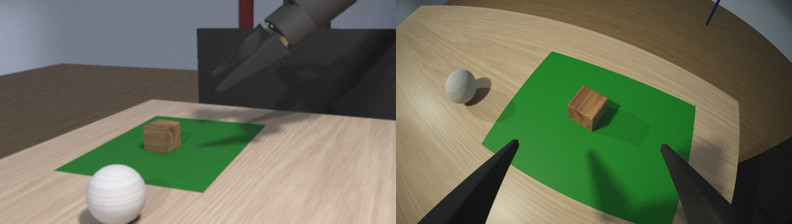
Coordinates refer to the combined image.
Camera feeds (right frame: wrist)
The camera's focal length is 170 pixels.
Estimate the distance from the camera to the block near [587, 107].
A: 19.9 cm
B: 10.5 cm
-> A
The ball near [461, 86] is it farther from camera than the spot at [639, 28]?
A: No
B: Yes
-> A
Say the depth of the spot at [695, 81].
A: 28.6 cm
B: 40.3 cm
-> A
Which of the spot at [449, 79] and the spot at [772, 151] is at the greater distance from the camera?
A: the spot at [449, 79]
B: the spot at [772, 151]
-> B
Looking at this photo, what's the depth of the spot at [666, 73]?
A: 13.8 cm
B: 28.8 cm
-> B
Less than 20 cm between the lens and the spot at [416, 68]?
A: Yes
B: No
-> B
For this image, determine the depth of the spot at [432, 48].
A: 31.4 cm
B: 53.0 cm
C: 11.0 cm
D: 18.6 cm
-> A
